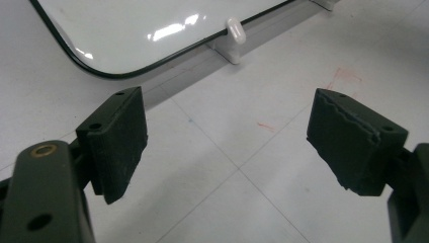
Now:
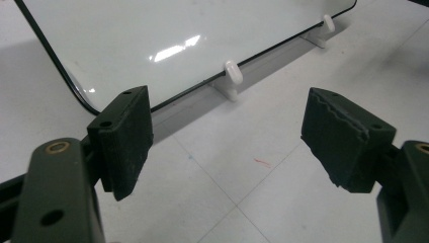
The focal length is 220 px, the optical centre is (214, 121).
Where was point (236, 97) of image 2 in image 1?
[238, 60]
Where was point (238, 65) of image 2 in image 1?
[241, 23]
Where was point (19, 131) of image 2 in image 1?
[7, 92]
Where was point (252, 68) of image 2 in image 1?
[256, 30]
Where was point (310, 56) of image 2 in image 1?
[317, 19]
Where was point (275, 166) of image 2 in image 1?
[279, 130]
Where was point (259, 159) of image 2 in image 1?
[262, 123]
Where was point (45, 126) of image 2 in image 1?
[34, 87]
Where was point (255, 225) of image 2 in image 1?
[258, 187]
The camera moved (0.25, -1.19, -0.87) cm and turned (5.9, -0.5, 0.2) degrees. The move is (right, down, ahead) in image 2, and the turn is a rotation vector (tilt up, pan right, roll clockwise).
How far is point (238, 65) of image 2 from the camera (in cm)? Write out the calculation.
Same point in image 1: (241, 23)
Lens distortion: small
With the camera's turn undone = (241, 23) rotated by (-5.9, 0.5, -0.2) degrees = (242, 49)
Disparity in y = 49 − 65 = -16 px
Pixels from centre = 49 − 121 = -72 px
Depth = (focal length × move down − pixels from centre × move ahead) / disparity = (220 × (-1.19) − (-72) × (-0.87)) / (-16) = (-261.8 − 62.64) / (-16) = -324.44 / (-16) = 20.3 cm
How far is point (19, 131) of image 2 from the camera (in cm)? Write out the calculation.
Same point in image 1: (7, 92)
Lens distortion: small
With the camera's turn undone = (7, 92) rotated by (-5.9, 0.5, -0.2) degrees = (12, 116)
Disparity in y = 116 − 131 = -15 px
Pixels from centre = 116 − 121 = -5 px
Depth = (focal length × move down − pixels from centre × move ahead) / disparity = (220 × (-1.19) − (-5) × (-0.87)) / (-15) = (-261.8 − 4.35) / (-15) = -266.15 / (-15) = 17.7 cm
